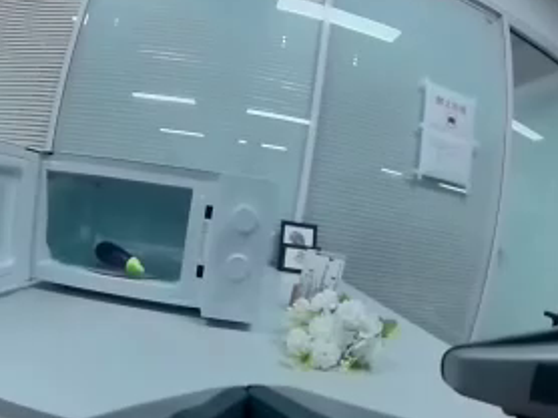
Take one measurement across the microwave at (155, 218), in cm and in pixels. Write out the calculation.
True size ≈ 22.6 cm
Edge pixels: (142, 299), (164, 170)
Apparent size = √((164 − 142)² + (299 − 170)²) = 131 px
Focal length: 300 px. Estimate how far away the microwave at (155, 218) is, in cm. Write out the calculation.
Distance from the camera = focal length × true size ÷ apparent size = 300 × 22.6 ÷ 131 = 51.8 cm
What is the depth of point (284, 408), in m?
0.088
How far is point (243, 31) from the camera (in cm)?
112.7
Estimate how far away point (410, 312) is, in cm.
132.0
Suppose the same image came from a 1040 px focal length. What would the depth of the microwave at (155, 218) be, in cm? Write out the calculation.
Distance from the camera = focal length × true size ÷ apparent size = 1040 × 22.6 ÷ 131 = 179.4 cm
